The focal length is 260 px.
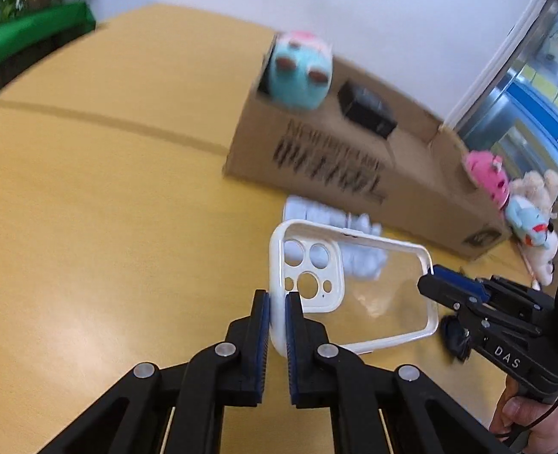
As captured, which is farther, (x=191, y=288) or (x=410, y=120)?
(x=410, y=120)

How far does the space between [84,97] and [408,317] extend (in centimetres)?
43.7

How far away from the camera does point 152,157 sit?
22.4 centimetres

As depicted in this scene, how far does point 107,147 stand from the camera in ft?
0.687

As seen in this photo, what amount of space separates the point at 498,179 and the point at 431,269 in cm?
53.8

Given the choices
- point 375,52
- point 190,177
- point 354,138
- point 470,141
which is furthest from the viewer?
point 470,141

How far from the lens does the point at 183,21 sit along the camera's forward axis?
1.665ft

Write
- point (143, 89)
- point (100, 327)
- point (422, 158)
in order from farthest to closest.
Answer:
point (422, 158) > point (143, 89) > point (100, 327)

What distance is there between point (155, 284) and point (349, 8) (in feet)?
3.253

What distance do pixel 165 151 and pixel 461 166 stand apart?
0.532 m

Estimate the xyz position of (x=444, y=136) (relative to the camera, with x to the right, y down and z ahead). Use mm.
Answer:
(388, -212, 502)

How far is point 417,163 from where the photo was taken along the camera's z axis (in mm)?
453

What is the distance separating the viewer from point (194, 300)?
17.1 cm

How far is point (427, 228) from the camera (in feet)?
0.937

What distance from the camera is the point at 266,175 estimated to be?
0.773 feet

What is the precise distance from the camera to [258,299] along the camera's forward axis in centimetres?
11.3

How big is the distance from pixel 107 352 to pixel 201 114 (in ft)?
0.881

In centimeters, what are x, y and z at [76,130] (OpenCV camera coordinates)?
(-21.4, -10.2, 20.4)

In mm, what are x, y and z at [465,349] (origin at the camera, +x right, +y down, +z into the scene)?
(216, 142, 222)

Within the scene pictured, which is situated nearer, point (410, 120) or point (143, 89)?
point (143, 89)

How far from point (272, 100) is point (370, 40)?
0.737 meters

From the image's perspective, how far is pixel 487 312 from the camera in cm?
13.0

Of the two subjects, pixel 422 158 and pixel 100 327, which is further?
pixel 422 158
